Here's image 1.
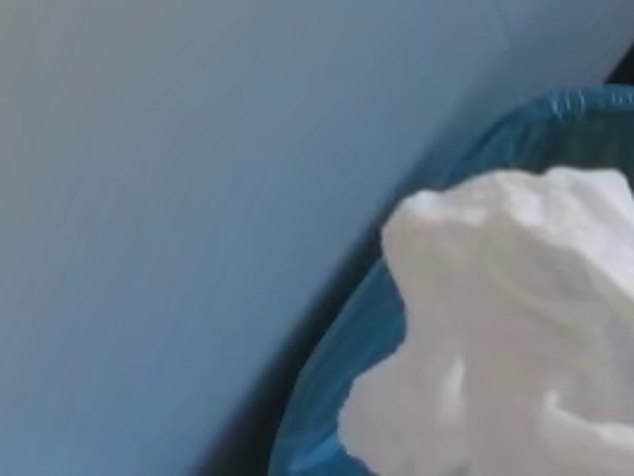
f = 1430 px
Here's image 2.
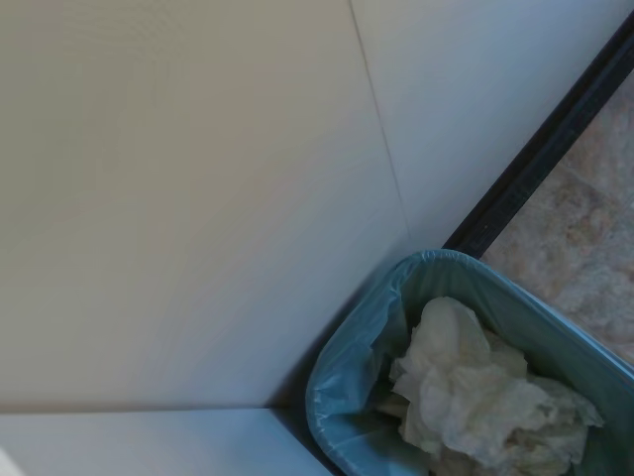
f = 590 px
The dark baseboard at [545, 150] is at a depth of 38.1 inches.
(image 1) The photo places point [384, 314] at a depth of 23.5 inches.
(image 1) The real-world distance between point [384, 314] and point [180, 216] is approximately 7.1 inches.
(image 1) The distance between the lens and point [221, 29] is 15.0 inches.
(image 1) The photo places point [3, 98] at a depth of 12.5 inches.
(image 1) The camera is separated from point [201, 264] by 18.8 inches.
